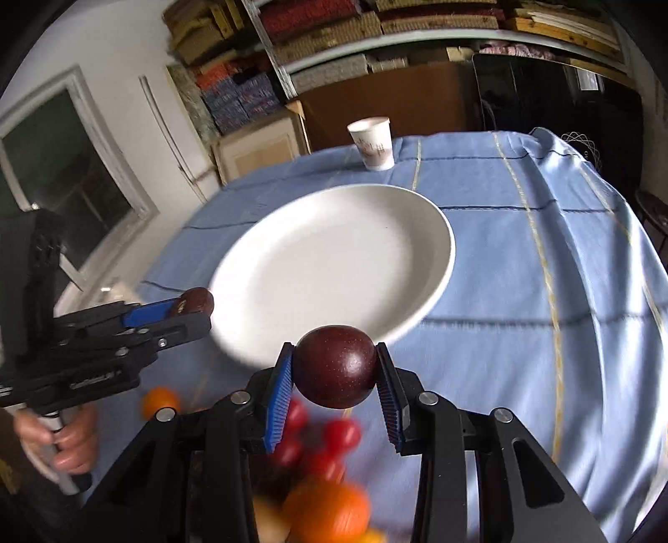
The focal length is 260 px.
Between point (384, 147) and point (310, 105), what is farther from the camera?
point (310, 105)

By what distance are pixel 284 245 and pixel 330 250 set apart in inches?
2.75

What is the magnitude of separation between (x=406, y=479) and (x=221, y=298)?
242mm

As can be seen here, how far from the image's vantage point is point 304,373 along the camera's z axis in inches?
4.08

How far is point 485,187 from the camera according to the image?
292 mm

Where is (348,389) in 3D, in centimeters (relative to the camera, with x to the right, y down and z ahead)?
(0.5, 4.3, 10.0)

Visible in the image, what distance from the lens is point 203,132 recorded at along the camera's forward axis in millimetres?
1274

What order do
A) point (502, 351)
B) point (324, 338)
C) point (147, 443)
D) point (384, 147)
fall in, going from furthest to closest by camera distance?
point (384, 147) → point (502, 351) → point (324, 338) → point (147, 443)

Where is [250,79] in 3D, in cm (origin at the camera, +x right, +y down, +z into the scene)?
(-49.1, -117.3, 106.1)

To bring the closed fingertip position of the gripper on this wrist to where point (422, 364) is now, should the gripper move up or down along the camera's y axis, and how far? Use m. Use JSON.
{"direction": "down", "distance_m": 0.023}

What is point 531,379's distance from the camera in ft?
0.441

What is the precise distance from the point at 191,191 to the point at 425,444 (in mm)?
1657

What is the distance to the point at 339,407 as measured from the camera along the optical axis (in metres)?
0.106

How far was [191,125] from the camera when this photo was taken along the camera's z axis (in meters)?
1.180

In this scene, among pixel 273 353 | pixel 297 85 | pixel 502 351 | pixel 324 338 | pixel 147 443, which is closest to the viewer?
pixel 147 443

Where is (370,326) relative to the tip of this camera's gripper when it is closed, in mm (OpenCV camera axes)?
(27, -2, 76)

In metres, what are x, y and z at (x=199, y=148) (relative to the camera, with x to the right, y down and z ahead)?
(-0.858, -0.855, 1.282)

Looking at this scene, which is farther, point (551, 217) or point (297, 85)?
point (297, 85)

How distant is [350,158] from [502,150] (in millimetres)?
305

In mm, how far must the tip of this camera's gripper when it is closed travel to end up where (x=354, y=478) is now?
93

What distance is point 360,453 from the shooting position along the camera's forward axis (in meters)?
0.147

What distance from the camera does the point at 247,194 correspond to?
543 mm

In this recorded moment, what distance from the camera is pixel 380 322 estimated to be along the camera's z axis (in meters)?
0.205

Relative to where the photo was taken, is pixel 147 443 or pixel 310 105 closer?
pixel 147 443

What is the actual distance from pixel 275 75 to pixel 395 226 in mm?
1361

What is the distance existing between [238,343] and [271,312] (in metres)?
0.054

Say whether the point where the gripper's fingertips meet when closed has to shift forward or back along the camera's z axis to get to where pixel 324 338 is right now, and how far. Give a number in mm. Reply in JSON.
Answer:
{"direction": "back", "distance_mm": 21}
